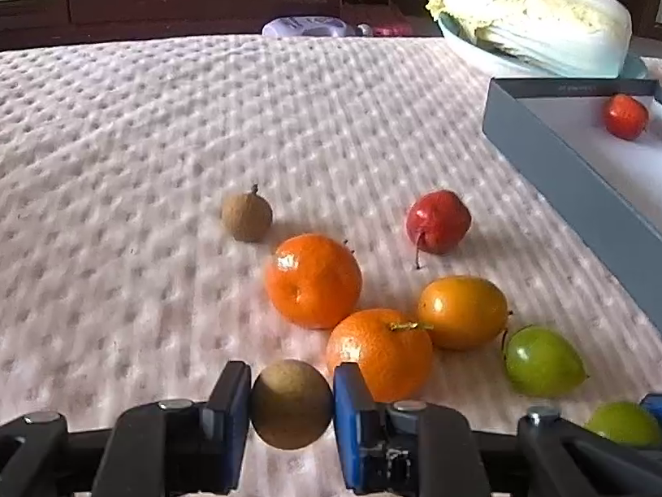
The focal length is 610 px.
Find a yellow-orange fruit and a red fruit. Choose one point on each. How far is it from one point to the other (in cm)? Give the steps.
Yellow-orange fruit: at (460, 311), depth ~ 24.1 cm
Red fruit: at (438, 222), depth ~ 29.2 cm
Offset in the image plane ~ 3.8 cm
Depth offset = 29.2 - 24.1 = 5.1 cm
Total distance = sqrt(offset in the image plane**2 + depth offset**2) = sqrt(3.8**2 + 5.1**2) = 6.4 cm
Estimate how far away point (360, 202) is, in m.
0.341
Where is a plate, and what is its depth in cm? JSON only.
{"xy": [466, 46], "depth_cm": 47.1}
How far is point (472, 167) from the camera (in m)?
0.377
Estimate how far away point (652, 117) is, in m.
0.435
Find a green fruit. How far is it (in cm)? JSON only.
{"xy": [541, 361], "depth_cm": 22.2}
